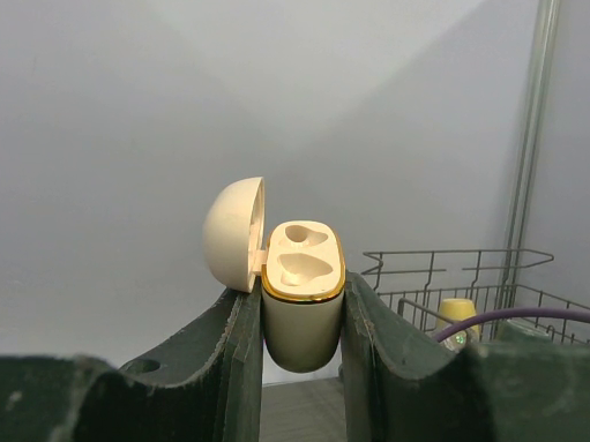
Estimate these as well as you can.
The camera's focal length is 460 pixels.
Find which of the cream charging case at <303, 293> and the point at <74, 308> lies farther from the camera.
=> The point at <74, 308>, by depth.
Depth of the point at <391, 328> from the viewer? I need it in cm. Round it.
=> I'd estimate 9 centimeters.
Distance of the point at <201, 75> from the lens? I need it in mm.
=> That's 683 millimeters.
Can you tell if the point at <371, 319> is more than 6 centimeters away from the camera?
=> Yes.
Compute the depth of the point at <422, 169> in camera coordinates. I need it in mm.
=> Looks like 871 millimeters.
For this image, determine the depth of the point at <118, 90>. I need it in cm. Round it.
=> Estimated at 64 centimeters.
